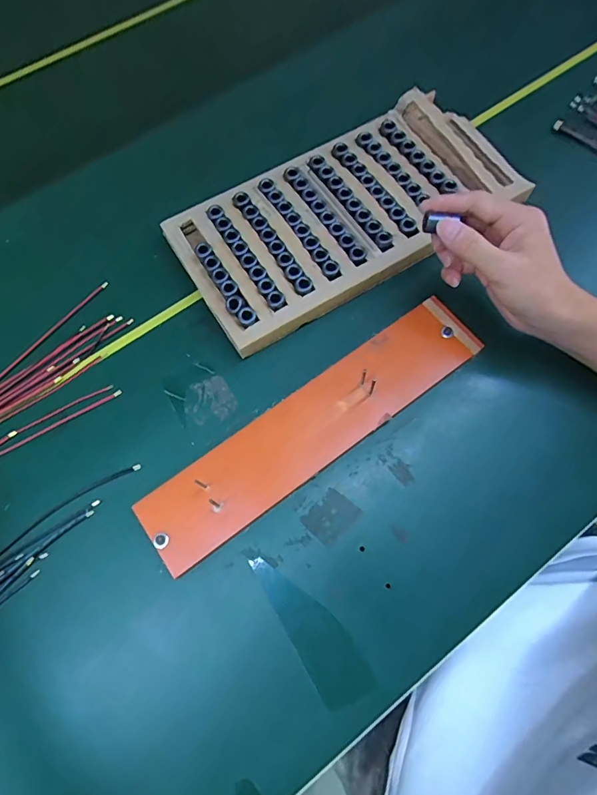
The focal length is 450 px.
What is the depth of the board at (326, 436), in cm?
40.2
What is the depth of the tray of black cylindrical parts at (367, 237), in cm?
47.4
